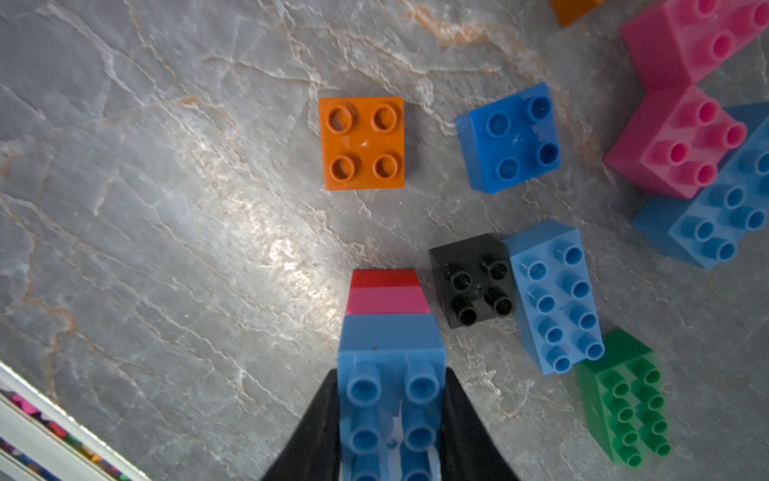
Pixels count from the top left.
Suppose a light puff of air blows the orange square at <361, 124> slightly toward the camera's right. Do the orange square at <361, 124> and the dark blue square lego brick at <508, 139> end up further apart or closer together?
Closer together
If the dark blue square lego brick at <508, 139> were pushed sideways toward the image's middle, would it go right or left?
Left
